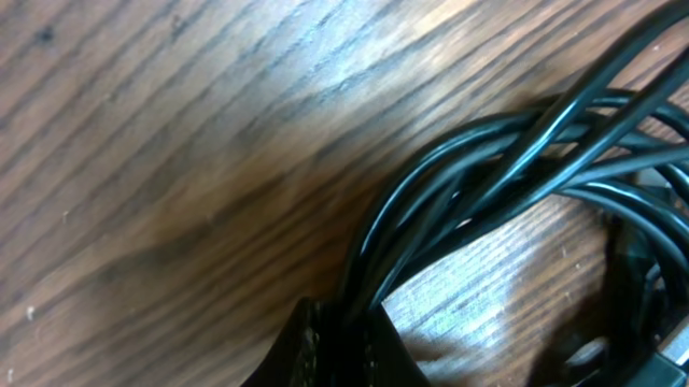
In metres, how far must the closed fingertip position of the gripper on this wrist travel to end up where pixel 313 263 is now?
0.017

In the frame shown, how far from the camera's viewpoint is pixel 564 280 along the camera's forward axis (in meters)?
0.106

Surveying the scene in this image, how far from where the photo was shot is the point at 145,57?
8.7cm

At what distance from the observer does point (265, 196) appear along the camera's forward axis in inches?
3.73

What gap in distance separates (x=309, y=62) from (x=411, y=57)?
0.027m

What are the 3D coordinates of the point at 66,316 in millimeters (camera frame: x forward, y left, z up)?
(96, 78, -34)

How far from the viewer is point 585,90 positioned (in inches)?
3.26

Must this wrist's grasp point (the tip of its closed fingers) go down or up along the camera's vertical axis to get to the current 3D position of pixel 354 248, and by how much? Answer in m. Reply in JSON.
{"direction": "up", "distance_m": 0.020}

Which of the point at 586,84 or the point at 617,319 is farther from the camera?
the point at 617,319

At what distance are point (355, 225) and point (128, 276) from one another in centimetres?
6.4

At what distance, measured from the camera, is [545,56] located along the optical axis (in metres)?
0.095

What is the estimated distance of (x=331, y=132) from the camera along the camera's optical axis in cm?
9.4

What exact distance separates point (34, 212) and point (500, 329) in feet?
0.444

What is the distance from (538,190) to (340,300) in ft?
0.184

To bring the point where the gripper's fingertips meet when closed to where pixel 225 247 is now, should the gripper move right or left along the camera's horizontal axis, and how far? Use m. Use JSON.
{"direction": "left", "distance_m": 0.032}

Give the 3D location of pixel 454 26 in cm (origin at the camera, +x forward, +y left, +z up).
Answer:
(9.1, -2.9, 4.4)

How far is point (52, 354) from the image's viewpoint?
9.7cm

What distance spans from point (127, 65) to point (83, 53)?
0.011m

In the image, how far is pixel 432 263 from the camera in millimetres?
102

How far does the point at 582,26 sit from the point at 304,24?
75 millimetres

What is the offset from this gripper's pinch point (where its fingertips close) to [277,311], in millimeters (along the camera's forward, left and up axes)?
(5, 19, 0)

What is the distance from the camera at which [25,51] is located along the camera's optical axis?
85mm

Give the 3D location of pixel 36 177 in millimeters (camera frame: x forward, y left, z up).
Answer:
(89, 80, 4)
